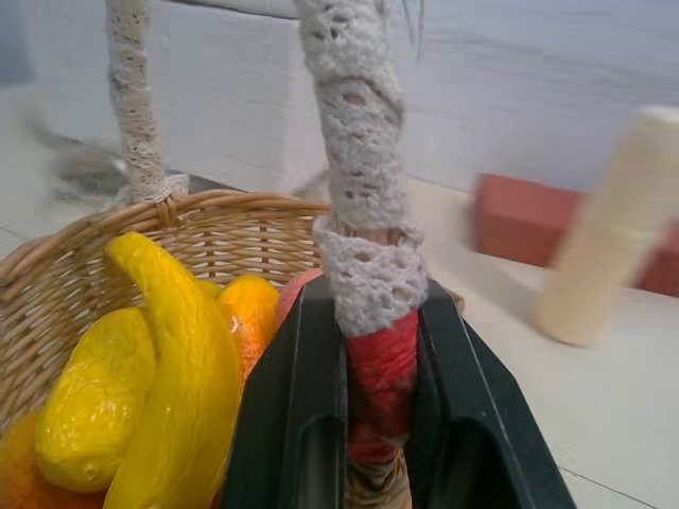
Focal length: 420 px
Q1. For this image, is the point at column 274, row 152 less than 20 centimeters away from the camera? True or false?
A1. False.

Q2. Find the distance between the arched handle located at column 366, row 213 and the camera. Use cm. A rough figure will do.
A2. It's 6 centimeters away.

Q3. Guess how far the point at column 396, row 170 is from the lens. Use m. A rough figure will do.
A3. I'd estimate 0.06 meters.

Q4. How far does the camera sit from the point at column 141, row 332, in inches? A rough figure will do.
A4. Depth: 7 inches.

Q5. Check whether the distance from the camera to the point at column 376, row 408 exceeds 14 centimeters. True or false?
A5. False.

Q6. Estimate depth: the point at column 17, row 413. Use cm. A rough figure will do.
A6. That's 19 centimeters.

